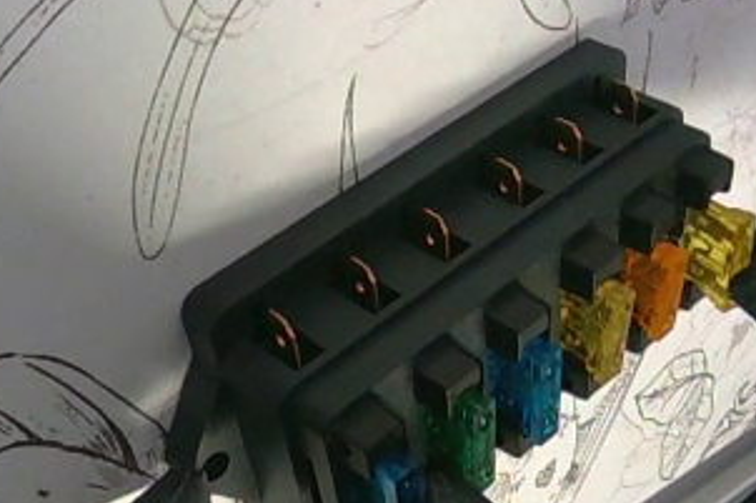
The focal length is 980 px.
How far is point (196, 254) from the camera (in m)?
0.139
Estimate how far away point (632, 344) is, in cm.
17.3
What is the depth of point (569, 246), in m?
0.153
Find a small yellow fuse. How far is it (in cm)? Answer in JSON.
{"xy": [719, 231], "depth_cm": 16.6}
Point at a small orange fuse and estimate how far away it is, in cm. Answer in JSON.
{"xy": [654, 274], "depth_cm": 16.5}
